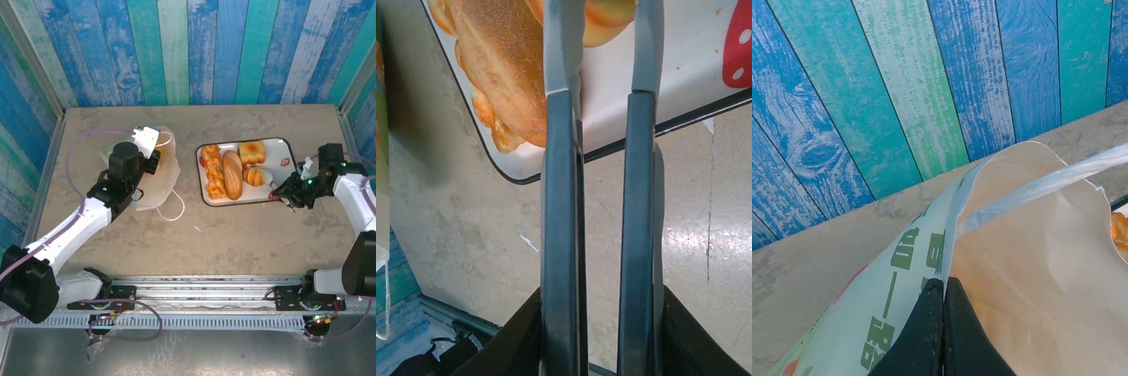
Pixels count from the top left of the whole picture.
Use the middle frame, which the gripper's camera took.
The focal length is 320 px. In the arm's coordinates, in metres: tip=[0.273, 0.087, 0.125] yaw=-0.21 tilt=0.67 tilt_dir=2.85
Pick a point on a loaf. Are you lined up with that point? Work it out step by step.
Loaf: at (503, 62)
Going straight down, the gripper lands at: (737, 177)
Error right in the picture ≈ -0.128 m
Error up in the picture ≈ 0.062 m
Picture right, in the arm's axes = (cos(yaw), sin(yaw)) = (cos(-0.21), sin(-0.21)) = (0.978, -0.208)
Picture up, in the arm's axes = (-sin(yaw), cos(yaw)) = (0.208, 0.978)
Move = error right · picture right + error up · picture up = -0.128 · (0.978, -0.208) + 0.062 · (0.208, 0.978) = (-0.112, 0.087) m
Goal = tip + move = (0.273, 0.087) + (-0.112, 0.087) = (0.161, 0.174) m
Length of the move = √((-0.112)² + 0.087²) = 0.142 m
Lined up (within 0.02 m)? 0.142 ≥ 0.02, so no
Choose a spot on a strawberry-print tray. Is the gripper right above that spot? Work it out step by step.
Strawberry-print tray: at (696, 70)
Going straight down, the gripper lands at: (737, 177)
Error right in the picture ≈ -0.029 m
Error up in the picture ≈ 0.056 m
Picture right, in the arm's axes = (cos(yaw), sin(yaw)) = (cos(-0.21), sin(-0.21)) = (0.978, -0.208)
Picture up, in the arm's axes = (-sin(yaw), cos(yaw)) = (0.208, 0.978)
Move = error right · picture right + error up · picture up = -0.029 · (0.978, -0.208) + 0.056 · (0.208, 0.978) = (-0.017, 0.061) m
Goal = tip + move = (0.273, 0.087) + (-0.017, 0.061) = (0.256, 0.148) m
Length of the move = √((-0.017)² + 0.061²) = 0.063 m
Lined up (within 0.02 m)? 0.063 ≥ 0.02, so no
